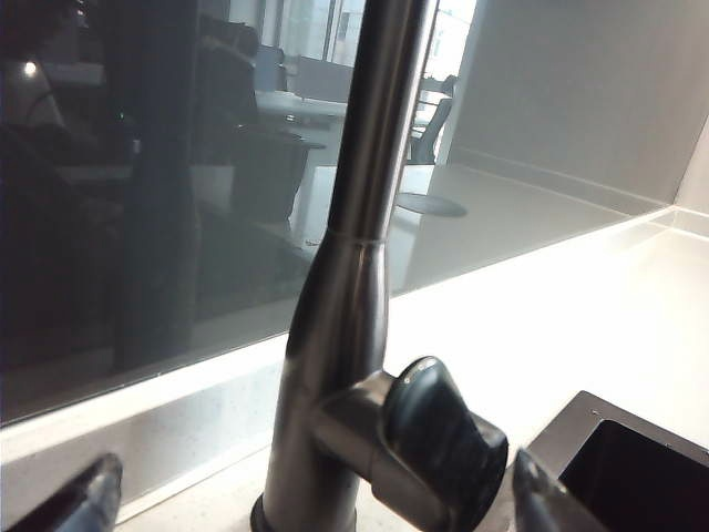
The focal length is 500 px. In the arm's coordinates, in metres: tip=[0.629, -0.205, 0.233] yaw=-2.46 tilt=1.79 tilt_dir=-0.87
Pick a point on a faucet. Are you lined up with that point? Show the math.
Faucet: at (352, 421)
Where the gripper would land if it went straight down: below the image
Gap right in the image: about 0.009 m
Gap up in the image: about 0.081 m
Image right, in the arm's axes = (cos(yaw), sin(yaw)) = (cos(-2.46), sin(-2.46)) = (-0.777, -0.630)
Image up, in the arm's axes = (-sin(yaw), cos(yaw)) = (0.630, -0.777)
Move = gap right * image right + gap up * image up = 0.009 * (-0.777, -0.630) + 0.081 * (0.630, -0.777) = (0.044, -0.069) m
Target = tip + move = (0.629, -0.205) + (0.044, -0.069) = (0.673, -0.274) m
Length of the move = sqrt(0.044^2 + (-0.069)^2) = 0.082 m
Lined up (within 0.02 m)? 0.082 >= 0.02, so no
